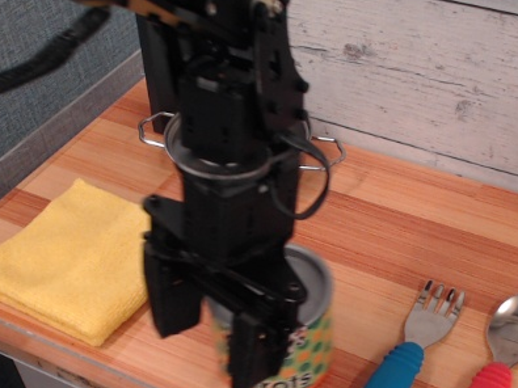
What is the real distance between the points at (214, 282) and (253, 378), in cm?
4.7
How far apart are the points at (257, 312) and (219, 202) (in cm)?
5.0
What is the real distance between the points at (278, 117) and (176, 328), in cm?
13.6
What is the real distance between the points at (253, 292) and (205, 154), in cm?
6.9
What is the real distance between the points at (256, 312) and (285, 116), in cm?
8.3
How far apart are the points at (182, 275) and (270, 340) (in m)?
0.060
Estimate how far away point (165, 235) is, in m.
0.375
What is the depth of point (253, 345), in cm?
34.0
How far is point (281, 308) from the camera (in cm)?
34.1
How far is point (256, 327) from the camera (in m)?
0.335
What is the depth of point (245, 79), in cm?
30.6
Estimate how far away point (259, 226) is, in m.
0.347
